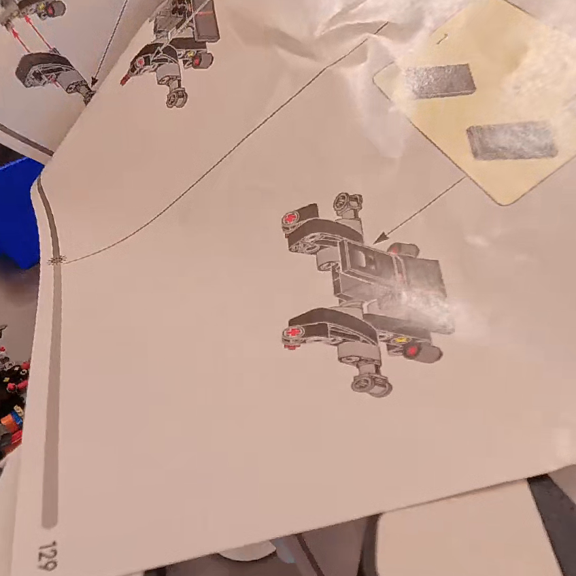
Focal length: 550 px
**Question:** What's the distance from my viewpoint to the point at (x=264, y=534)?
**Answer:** ~71 mm

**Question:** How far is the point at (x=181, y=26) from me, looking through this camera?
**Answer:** ~214 mm

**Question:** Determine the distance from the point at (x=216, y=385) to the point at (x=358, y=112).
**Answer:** ~90 mm

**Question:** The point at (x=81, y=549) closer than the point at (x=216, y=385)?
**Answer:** yes

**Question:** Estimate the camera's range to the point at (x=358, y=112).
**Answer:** ~157 mm

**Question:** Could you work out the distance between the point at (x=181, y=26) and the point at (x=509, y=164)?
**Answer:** ~134 mm

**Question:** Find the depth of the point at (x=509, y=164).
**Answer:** ~134 mm

